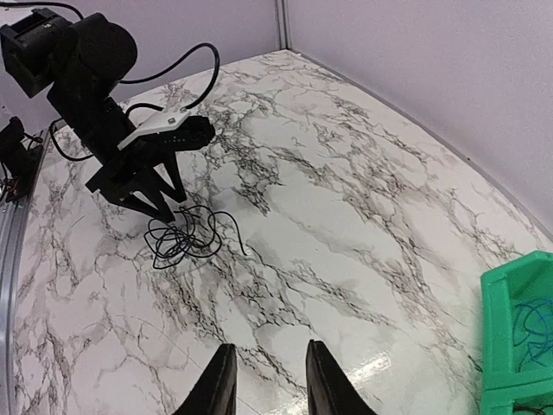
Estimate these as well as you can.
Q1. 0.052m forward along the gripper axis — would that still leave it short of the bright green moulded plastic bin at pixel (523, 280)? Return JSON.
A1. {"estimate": true}

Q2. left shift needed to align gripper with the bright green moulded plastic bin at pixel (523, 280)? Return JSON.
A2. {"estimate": false}

